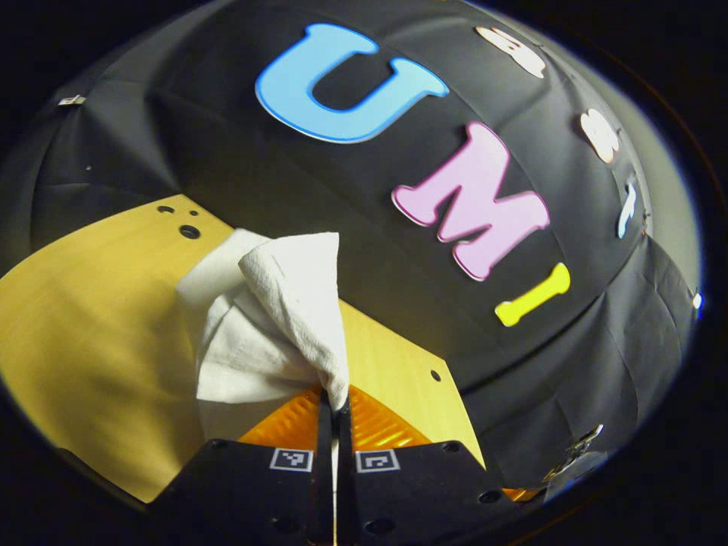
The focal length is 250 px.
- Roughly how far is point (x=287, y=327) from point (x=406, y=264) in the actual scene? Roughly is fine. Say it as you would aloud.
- forty-five centimetres
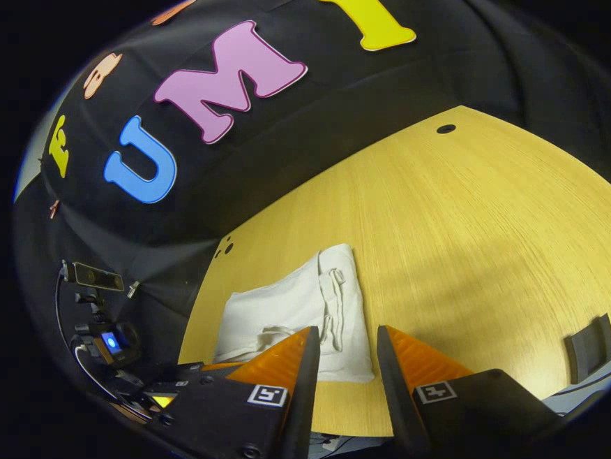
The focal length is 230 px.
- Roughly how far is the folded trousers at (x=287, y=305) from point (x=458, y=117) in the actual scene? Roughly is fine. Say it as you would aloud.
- sixty-nine centimetres
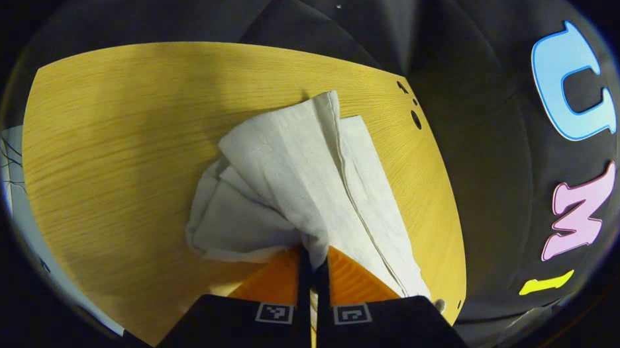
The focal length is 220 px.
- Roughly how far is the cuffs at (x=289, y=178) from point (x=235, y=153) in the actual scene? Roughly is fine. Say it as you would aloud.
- four centimetres
